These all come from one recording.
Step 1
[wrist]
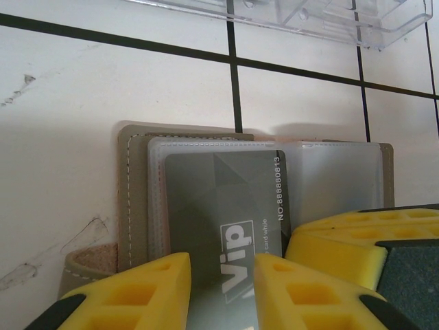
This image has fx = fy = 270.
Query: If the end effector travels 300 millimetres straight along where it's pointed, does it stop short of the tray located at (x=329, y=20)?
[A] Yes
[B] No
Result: B
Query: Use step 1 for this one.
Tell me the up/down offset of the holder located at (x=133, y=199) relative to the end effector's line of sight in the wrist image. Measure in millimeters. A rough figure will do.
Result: 19 millimetres up
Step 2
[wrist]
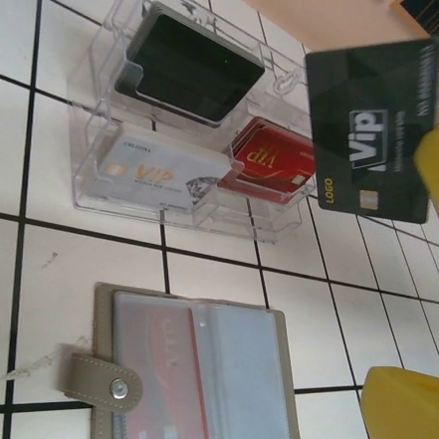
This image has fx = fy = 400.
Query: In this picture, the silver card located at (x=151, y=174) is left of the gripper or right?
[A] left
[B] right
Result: A
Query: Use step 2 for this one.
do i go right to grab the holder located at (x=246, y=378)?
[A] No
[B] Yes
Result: B
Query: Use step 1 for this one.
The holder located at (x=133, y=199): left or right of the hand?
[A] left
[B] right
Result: A
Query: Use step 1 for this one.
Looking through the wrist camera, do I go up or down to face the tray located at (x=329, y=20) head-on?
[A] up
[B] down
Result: A
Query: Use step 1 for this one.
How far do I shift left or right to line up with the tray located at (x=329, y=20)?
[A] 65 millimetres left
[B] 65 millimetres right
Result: B
